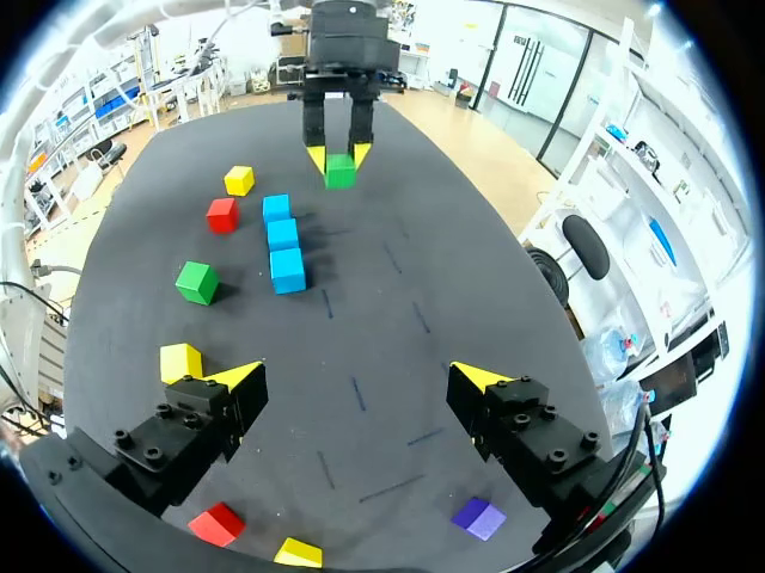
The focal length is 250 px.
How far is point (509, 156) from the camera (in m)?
2.300
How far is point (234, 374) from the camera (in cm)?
8.4
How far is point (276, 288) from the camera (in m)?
0.226
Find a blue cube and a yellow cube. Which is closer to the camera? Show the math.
Blue cube: at (288, 273), depth ≈ 21.6 cm
Yellow cube: at (240, 179), depth ≈ 28.5 cm
Depths: 21.6 < 28.5
Closer: blue cube
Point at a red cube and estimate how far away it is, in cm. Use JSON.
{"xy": [224, 211], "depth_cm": 24.9}
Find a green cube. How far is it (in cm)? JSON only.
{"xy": [197, 279], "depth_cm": 19.8}
